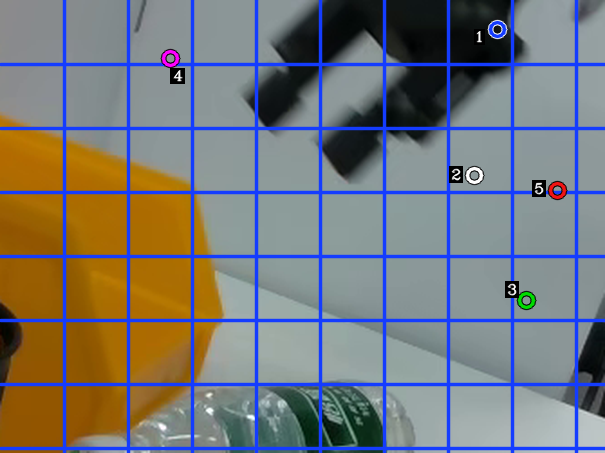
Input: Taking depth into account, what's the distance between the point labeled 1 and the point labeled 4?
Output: Best guess: 17.5 inches.
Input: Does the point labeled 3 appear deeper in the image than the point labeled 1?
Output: yes
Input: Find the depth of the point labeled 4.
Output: The point labeled 4 sits about 33.9 inches away.
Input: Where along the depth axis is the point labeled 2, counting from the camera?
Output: Roughly 32.4 inches.
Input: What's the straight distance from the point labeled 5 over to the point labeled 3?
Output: Best guess: 3.3 inches.
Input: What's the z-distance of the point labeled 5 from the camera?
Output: Approximately 32.0 inches.
